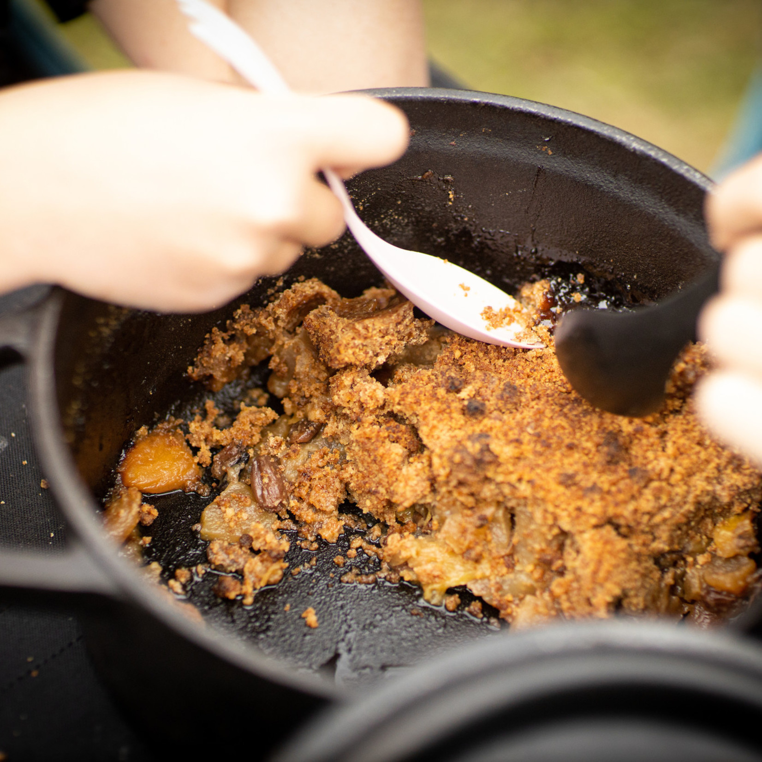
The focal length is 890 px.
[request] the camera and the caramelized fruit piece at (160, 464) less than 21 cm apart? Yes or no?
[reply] no
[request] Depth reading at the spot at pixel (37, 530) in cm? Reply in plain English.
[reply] The range from the camera to the spot at pixel (37, 530) is 35.3 cm.
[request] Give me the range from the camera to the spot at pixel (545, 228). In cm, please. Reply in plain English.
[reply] The z-distance from the camera to the spot at pixel (545, 228) is 38.2 cm.
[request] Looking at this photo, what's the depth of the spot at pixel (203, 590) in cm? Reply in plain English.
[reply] Looking through the camera, the spot at pixel (203, 590) is about 33.9 cm away.
